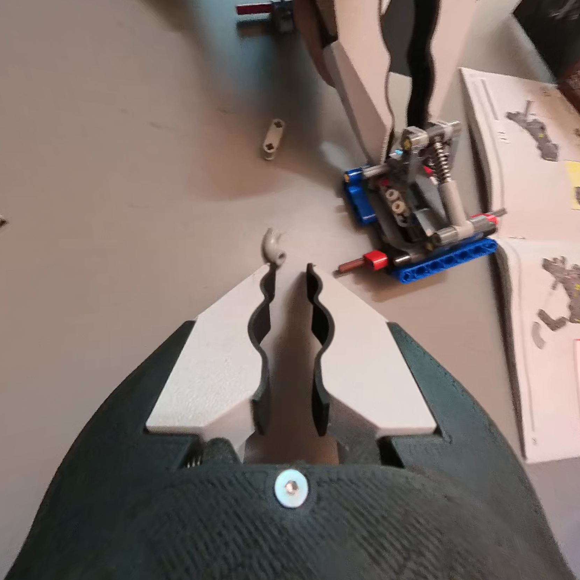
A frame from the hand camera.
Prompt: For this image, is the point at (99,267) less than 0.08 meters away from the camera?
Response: no

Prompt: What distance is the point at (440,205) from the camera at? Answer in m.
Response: Roughly 0.140 meters.

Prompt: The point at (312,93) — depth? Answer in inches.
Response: About 7.3 inches.

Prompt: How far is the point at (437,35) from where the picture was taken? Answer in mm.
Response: The camera is 124 millimeters from the point at (437,35).

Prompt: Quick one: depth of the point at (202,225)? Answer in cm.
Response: About 15.5 centimeters.

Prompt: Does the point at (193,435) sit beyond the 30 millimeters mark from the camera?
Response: yes

